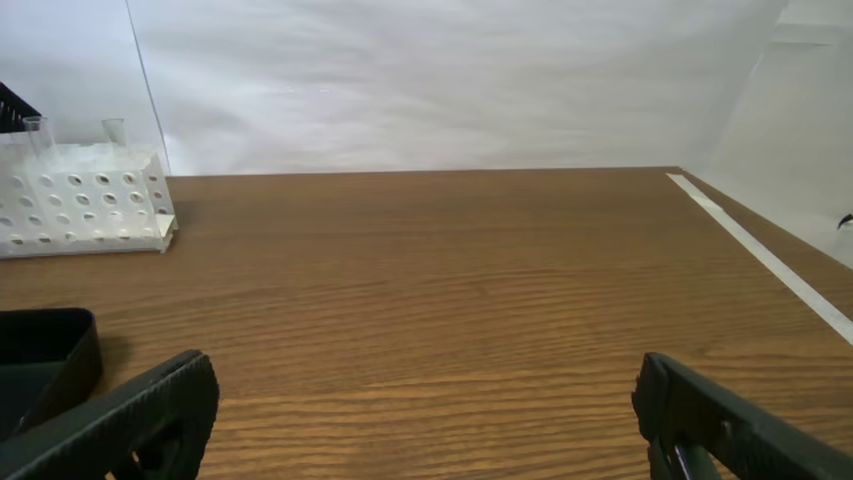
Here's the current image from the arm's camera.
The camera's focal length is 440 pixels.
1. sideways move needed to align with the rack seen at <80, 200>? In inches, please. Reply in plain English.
To line the gripper up with the rack seen at <80, 200>, it needs to move 12.3 inches left.
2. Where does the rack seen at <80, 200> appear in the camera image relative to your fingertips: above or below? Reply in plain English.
The rack seen at <80, 200> appears above the fingertips in the camera image.
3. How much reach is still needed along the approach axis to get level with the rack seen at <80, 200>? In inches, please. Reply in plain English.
Ignoring sideways offset, the rack seen at <80, 200> is ahead of the fingertips along the gripper's axis by 11.0 inches.
